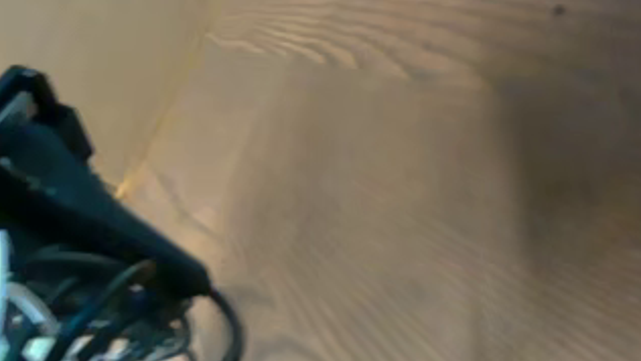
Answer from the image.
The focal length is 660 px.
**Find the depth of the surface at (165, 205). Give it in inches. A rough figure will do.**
About 31 inches from the camera.

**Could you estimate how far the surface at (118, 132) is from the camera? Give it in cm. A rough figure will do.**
I'd say 96 centimetres.

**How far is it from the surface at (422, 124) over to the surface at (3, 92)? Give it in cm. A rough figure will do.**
It comes to 26 centimetres.

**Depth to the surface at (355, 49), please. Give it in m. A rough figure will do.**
Depth: 0.54 metres.

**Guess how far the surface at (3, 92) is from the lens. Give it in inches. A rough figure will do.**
The depth is 9 inches.

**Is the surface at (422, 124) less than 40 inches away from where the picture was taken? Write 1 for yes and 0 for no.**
1

